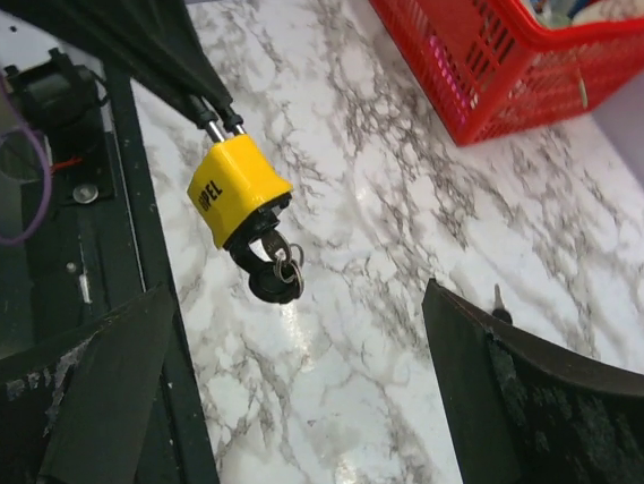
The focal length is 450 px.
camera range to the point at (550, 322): 57.6 centimeters
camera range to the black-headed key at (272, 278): 21.0 centimeters
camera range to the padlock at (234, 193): 18.9 centimeters
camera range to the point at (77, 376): 9.0 centimeters
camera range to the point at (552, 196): 66.4 centimeters
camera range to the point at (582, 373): 7.7 centimeters
